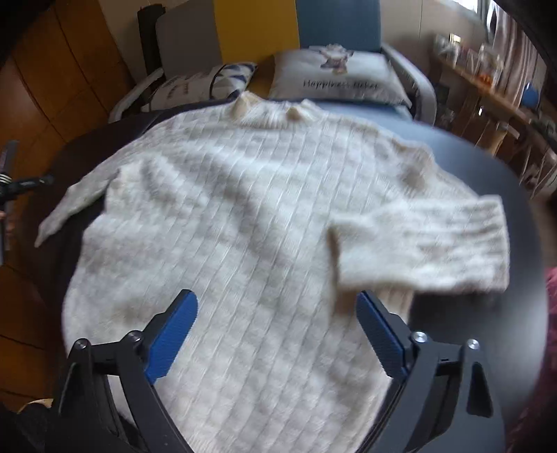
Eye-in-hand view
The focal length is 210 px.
How much farther off is pixel (156,215) than pixel (258,317)? about 6.6 centimetres
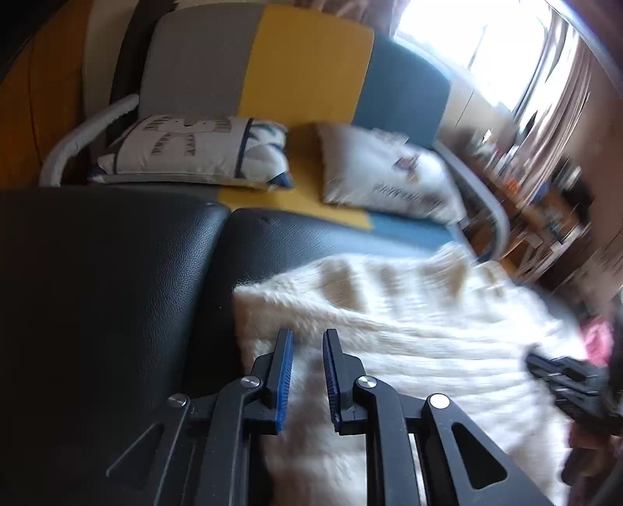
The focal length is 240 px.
How much farther off is pixel (158,180) than pixel (177,241)? about 27.2 centimetres
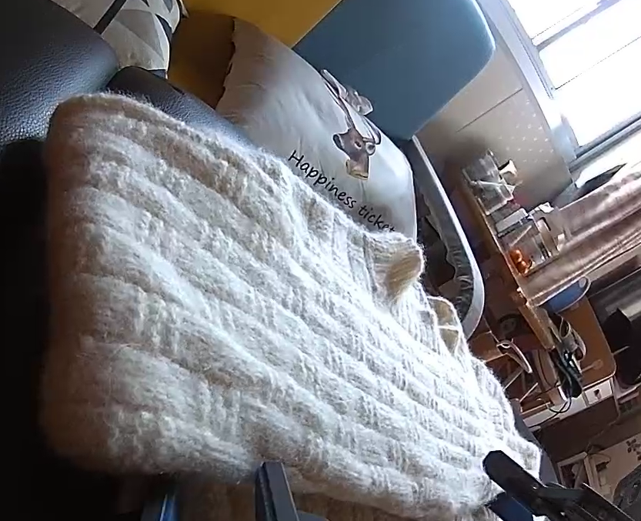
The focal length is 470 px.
How much farther off is pixel (492,442) than pixel (224,378)? about 21.7 centimetres
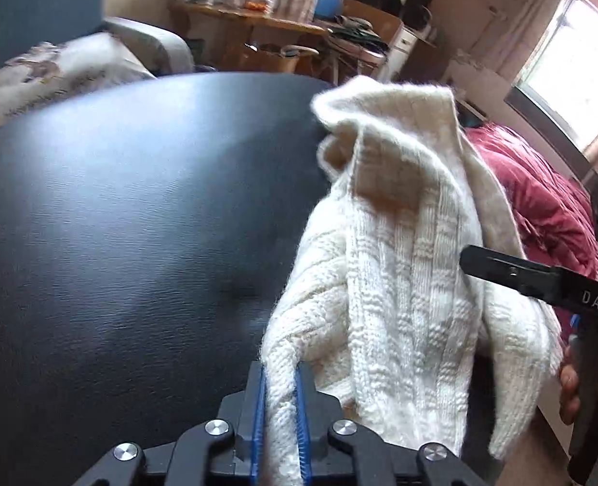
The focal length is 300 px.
How much farther off is pixel (244,79) than pixel (209,136)? about 11.9 centimetres
